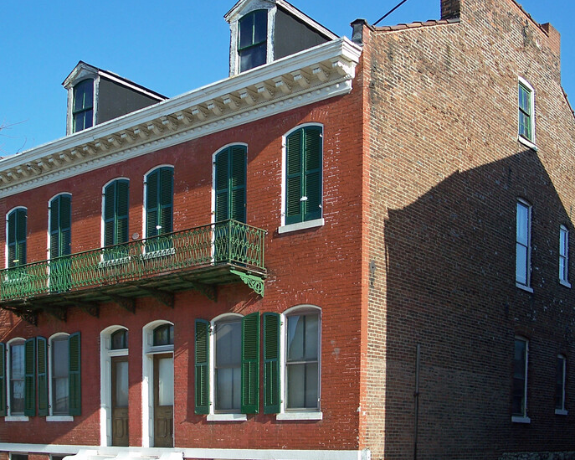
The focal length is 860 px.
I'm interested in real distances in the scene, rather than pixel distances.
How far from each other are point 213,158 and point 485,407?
8329mm

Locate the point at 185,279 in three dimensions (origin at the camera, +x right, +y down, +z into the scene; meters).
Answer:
(-2.15, 1.04, 18.03)

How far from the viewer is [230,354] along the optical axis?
60.0ft

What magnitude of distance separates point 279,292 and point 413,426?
3761 mm

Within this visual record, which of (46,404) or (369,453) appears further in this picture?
(46,404)

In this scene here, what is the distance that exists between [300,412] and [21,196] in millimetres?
11742

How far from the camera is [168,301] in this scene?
19411 mm

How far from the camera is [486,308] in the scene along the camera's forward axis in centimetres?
1982

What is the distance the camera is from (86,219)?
22.1 metres

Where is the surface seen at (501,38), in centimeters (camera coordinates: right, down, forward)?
(548, -488, 2178)

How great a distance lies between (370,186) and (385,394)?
13.1 feet

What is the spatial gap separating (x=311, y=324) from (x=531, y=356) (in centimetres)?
745

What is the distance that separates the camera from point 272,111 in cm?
1801

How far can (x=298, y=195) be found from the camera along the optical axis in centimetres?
1742

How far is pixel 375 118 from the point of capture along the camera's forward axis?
16.8 m

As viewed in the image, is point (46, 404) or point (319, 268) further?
point (46, 404)

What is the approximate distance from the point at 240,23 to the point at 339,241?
6.11 m

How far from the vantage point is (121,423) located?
20780 mm

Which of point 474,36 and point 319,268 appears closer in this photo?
point 319,268

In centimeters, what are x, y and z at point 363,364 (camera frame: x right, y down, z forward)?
(141, 248, 1582)

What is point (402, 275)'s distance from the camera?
1718 cm
